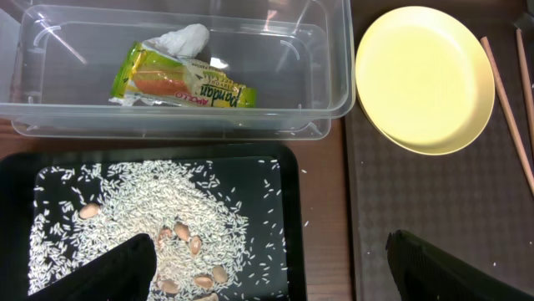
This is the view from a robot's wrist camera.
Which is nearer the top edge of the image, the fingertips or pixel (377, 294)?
The fingertips are nearer the top of the image than pixel (377, 294).
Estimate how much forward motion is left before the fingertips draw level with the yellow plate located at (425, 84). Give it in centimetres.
28 cm or so.
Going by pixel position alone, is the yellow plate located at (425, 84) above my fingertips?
Yes.
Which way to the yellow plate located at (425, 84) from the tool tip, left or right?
I'm going with right.
